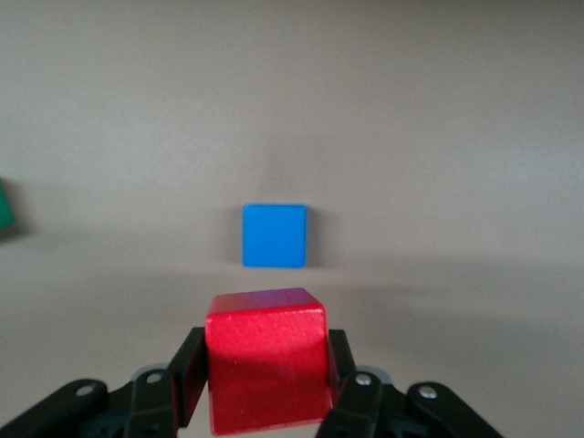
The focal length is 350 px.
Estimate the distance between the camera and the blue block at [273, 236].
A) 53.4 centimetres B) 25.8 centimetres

B

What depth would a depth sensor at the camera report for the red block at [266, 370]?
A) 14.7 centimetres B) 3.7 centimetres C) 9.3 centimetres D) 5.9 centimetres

A

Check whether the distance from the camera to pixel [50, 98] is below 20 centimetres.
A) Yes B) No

B

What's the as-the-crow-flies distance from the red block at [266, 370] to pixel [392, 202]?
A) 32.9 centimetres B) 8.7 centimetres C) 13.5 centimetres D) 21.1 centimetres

D

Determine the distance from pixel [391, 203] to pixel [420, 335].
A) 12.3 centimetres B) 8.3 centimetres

A

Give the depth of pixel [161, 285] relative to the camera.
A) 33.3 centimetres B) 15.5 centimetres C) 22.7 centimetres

A

